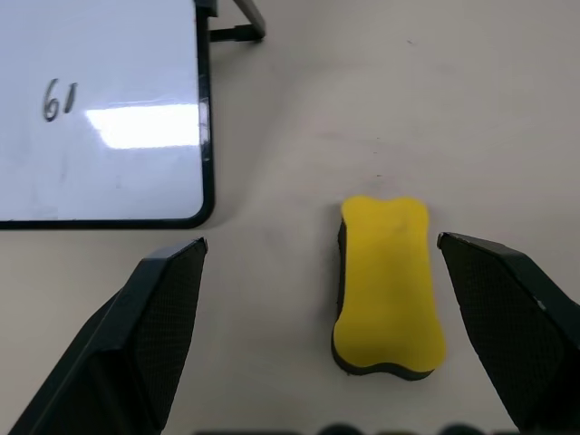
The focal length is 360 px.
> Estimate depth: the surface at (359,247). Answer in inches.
5.6 inches
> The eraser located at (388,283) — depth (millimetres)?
135 millimetres
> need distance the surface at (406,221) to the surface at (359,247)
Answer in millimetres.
23 millimetres
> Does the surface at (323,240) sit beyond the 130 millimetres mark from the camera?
Yep
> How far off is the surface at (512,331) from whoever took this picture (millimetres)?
71 millimetres
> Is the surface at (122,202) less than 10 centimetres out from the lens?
Nope
